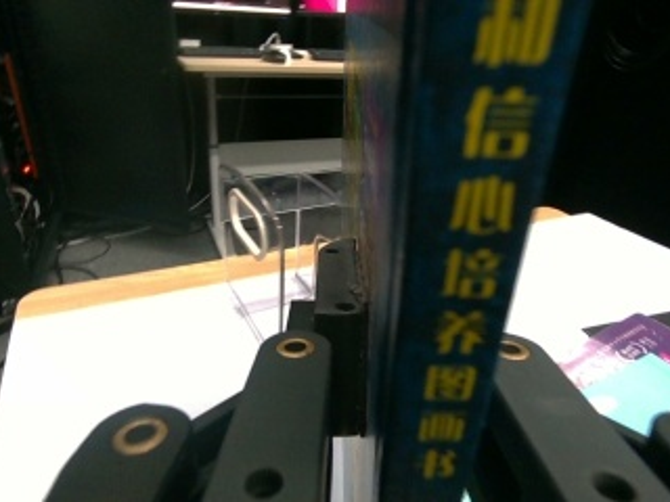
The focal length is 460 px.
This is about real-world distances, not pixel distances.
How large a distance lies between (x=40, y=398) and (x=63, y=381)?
25 millimetres

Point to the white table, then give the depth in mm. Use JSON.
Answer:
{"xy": [116, 354], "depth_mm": 426}

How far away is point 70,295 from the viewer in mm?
486

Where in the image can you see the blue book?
[472, 241]

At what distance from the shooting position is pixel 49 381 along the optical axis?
368 mm

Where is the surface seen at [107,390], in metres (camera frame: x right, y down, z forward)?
(-0.193, 0.118, 0.383)

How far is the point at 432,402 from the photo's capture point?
0.183 feet

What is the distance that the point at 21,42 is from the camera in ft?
5.319

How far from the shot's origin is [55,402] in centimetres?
35.2

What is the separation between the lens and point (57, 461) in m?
0.307

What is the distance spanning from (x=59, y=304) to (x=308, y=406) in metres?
0.494

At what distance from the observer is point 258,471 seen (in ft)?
0.170

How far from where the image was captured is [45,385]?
1.187 feet

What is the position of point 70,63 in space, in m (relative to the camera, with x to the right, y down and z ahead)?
(-0.970, -0.687, 1.643)
